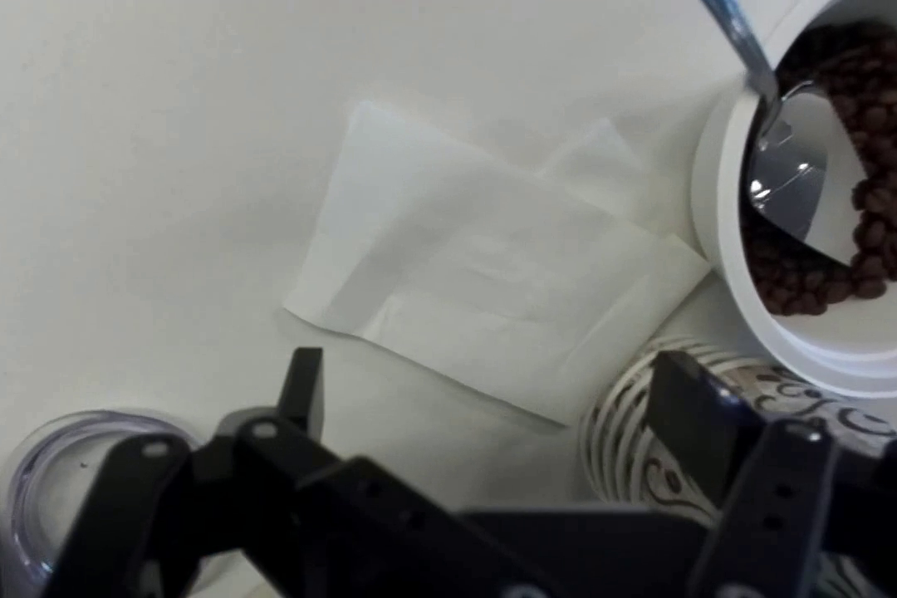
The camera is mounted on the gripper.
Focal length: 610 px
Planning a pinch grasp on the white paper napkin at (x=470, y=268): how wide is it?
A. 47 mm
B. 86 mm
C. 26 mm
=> B
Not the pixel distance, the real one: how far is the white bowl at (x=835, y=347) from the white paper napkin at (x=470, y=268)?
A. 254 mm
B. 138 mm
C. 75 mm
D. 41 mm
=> B
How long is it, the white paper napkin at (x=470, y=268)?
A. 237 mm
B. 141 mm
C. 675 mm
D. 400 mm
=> B
